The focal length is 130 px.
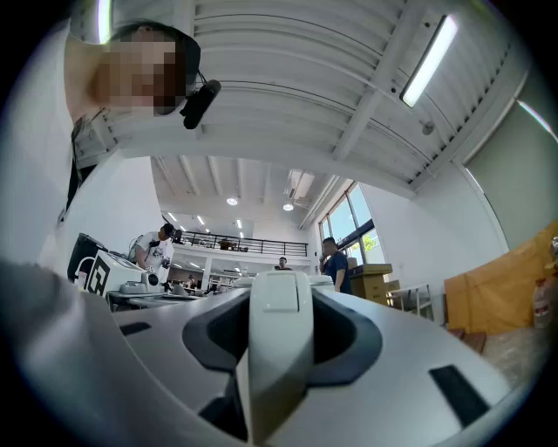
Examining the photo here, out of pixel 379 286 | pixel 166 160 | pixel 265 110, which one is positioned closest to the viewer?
pixel 265 110

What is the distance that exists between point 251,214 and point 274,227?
1450 mm

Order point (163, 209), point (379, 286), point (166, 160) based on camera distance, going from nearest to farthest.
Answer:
1. point (379, 286)
2. point (166, 160)
3. point (163, 209)

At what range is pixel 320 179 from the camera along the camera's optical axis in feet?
17.248

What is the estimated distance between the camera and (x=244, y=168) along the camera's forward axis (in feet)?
17.666

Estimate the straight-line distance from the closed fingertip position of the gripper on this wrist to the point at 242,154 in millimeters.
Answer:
1725

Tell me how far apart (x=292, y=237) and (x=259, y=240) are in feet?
6.099

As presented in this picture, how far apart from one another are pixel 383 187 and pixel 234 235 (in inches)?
295.62

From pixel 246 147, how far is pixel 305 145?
0.804 meters

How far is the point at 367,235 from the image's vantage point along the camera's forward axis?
345.1 cm

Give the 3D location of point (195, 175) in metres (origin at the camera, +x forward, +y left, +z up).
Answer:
(5.555, 4.129, 2.255)

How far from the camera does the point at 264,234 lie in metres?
7.061

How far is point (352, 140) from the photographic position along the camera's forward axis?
1.350 m

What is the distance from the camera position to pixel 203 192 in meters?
6.556

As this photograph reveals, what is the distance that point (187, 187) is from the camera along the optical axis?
6.028 meters

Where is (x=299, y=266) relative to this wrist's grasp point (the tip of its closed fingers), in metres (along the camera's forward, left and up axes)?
(6.910, -1.040, -2.397)

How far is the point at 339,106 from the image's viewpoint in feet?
3.871

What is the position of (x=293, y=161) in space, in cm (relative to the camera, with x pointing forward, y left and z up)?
(159.2, -16.2, 78.5)

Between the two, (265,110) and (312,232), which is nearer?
(265,110)

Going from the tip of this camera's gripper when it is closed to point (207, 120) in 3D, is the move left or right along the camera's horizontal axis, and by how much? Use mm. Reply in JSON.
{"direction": "left", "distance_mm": 929}

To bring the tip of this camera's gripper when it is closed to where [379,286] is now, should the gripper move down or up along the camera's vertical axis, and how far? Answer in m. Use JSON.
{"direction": "down", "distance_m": 0.892}

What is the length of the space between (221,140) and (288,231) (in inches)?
247.30

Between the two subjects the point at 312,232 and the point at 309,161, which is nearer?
the point at 309,161

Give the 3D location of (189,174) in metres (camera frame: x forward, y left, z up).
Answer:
(5.236, 4.257, 2.251)

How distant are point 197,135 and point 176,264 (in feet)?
29.702

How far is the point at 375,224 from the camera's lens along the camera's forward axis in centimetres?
285.5

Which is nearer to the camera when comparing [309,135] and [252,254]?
[309,135]
